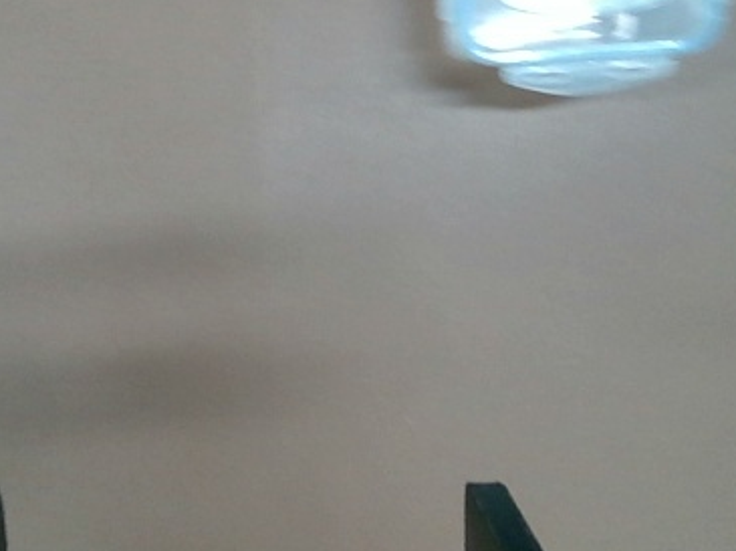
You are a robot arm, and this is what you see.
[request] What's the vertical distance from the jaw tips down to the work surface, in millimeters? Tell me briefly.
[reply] The drop is 313mm.
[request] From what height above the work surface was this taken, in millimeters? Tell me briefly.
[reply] The camera is at 470mm.
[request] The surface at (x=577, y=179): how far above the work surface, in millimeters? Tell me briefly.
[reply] Its height is 0mm.
